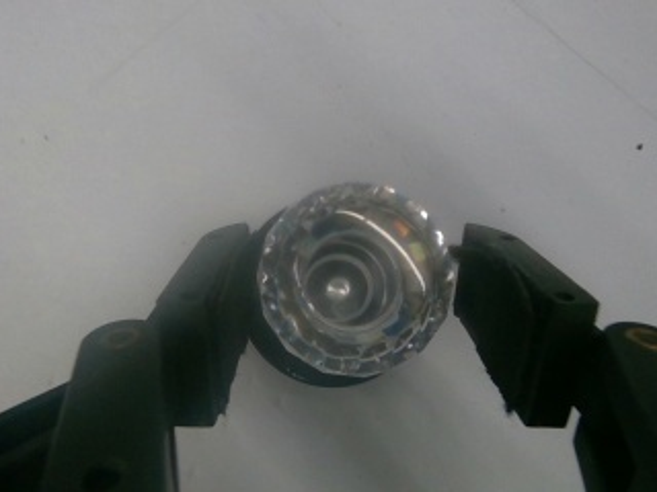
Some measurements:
Looking at this photo, is pixel (540, 398) farther from the camera than pixel (582, 62)? True or false?
false
Hey, which is nearer the camera, pixel (608, 472) or pixel (651, 267)? Answer in a sentence.
For pixel (608, 472) versus pixel (651, 267), closer to the camera is pixel (608, 472).
Work out how far pixel (204, 191) is from the camera's viewpoint. Answer in a sentence.
In this image, the depth of pixel (204, 191) is roughly 0.149 m.
Camera-to-pixel (534, 294) range? Answer in a sentence.
Seen from the camera, pixel (534, 294) lies at a depth of 0.076 m.
Tell me the distance between the camera and pixel (298, 345). Answer in a sentence.
Pixel (298, 345) has a depth from the camera of 0.088 m.
I'm wondering how far pixel (582, 62) is from pixel (540, 398). Answer in a sentence.
The distance separating pixel (540, 398) and pixel (582, 62) is roughly 0.146 m.
